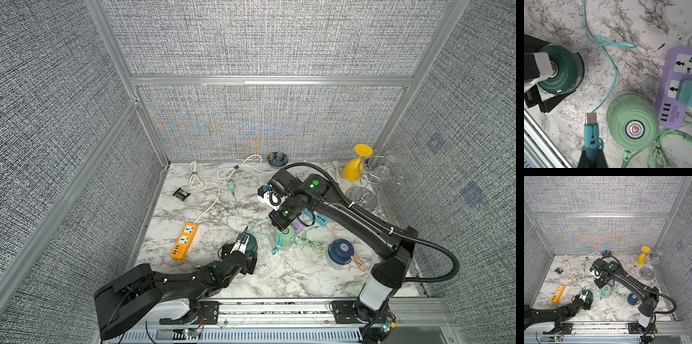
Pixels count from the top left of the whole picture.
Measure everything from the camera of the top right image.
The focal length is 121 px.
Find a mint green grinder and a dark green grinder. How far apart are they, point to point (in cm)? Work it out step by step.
Mint green grinder: pixel (632, 122), depth: about 18.7 cm
Dark green grinder: pixel (563, 71), depth: about 19.4 cm
Offset in the image plane: about 13.2 cm
Depth offset = 19.4 - 18.7 = 0.7 cm
Straight-line distance = sqrt(offset in the image plane^2 + depth offset^2) = sqrt(13.2^2 + 0.7^2) = 13.2 cm
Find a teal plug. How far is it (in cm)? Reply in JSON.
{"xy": [591, 128], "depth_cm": 7.8}
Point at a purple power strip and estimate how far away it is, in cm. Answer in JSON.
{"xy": [678, 88], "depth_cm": 24.7}
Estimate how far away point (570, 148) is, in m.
0.336
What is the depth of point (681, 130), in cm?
28.5
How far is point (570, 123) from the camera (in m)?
0.327
